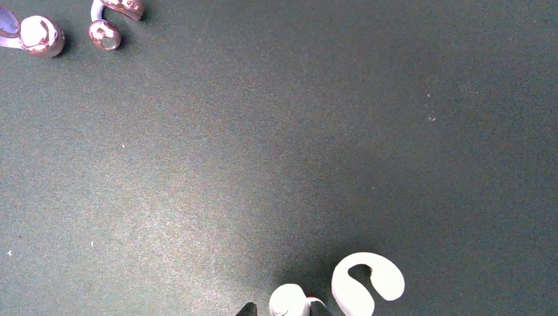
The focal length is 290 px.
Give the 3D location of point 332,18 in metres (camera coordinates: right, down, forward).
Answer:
(0.025, -0.061, 0.124)

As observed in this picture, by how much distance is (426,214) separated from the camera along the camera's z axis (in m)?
0.12

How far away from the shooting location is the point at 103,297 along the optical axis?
0.13 meters

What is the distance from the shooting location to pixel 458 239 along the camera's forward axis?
4.58 inches

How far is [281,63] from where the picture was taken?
0.412ft

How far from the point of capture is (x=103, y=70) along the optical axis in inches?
5.25

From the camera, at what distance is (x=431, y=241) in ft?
0.39

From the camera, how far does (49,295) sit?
0.13 m

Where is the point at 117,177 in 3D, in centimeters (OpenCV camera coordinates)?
(-7.3, 0.9, 13.1)

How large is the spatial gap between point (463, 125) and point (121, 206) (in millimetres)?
154

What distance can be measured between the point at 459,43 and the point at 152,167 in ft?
0.47

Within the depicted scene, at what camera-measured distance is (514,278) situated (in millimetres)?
114

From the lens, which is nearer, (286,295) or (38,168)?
(286,295)

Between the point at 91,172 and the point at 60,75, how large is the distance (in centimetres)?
4.9

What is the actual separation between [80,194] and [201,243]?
0.204 ft

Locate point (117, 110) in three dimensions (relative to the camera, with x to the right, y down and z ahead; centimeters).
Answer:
(-7.4, -2.2, 13.2)

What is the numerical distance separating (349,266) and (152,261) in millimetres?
86

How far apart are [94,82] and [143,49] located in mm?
28

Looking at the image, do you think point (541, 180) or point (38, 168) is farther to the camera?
point (38, 168)

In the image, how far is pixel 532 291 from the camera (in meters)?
0.11
